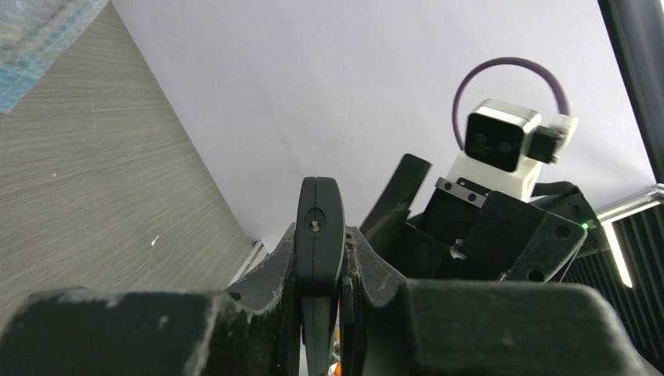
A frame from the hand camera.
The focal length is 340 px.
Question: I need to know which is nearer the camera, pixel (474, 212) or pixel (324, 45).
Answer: That would be pixel (474, 212).

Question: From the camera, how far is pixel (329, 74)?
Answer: It's roughly 30.4 inches from the lens.

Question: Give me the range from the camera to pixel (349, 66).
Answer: Approximately 30.2 inches.

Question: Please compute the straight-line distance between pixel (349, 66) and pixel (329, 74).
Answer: approx 1.9 inches

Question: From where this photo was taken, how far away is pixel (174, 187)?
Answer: Maybe 25.4 inches.

